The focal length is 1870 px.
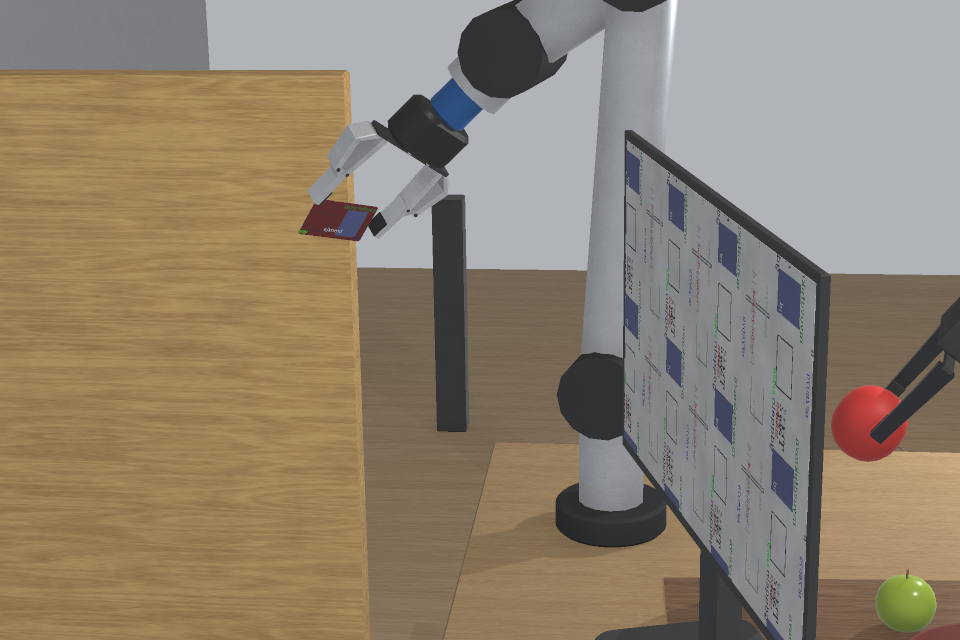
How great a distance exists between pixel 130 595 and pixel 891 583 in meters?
1.336

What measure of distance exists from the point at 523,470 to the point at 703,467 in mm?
635

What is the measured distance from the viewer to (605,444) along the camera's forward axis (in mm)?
2124

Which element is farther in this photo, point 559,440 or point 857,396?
point 559,440

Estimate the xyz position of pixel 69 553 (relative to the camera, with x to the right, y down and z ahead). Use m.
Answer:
(-0.621, 0.354, 2.824)

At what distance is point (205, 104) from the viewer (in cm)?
259.3

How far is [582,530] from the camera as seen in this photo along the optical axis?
7.011 feet

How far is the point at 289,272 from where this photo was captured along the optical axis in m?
2.654

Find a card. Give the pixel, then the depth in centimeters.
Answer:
[338,220], 219.4 centimeters

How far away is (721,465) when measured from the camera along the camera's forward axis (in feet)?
5.557

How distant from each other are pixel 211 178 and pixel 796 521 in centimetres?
133.6

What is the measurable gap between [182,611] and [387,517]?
1.656m

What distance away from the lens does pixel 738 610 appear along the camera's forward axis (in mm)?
1779

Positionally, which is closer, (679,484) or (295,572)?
(679,484)

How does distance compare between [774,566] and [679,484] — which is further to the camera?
[679,484]

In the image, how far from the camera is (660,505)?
2.161 metres

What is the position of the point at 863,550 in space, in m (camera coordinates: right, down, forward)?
(0.435, 0.262, 2.117)

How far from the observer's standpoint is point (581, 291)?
6268 mm
